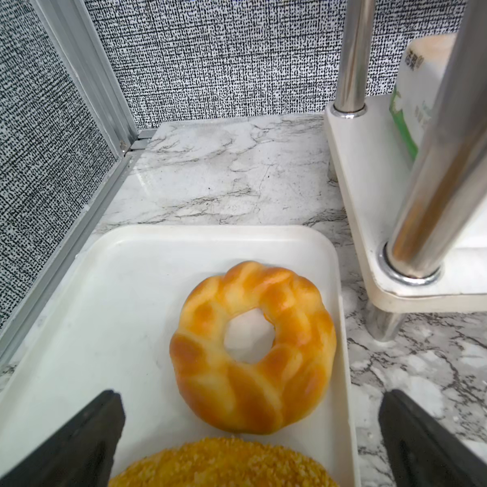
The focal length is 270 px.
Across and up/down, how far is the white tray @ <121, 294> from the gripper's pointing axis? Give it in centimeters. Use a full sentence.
Aligning the claw with the white tray @ <121, 294> in gripper coordinates takes 10.2 centimetres left and 4.7 centimetres down.
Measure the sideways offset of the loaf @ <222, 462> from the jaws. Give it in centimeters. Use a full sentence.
In the left-right direction, the loaf @ <222, 462> is displaced from the claw by 1.0 centimetres left.
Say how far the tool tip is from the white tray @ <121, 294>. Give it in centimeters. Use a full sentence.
The distance from the fingertips to the white tray @ <121, 294> is 16.6 centimetres.
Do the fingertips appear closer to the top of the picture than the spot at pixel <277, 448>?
Yes.
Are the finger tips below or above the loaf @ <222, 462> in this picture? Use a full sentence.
The finger tips appear above the loaf @ <222, 462> in the picture.
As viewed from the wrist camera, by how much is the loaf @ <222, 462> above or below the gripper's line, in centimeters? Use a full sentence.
In the end effector frame, the vertical misalignment between the approach axis and the loaf @ <222, 462> is 4.5 centimetres down.
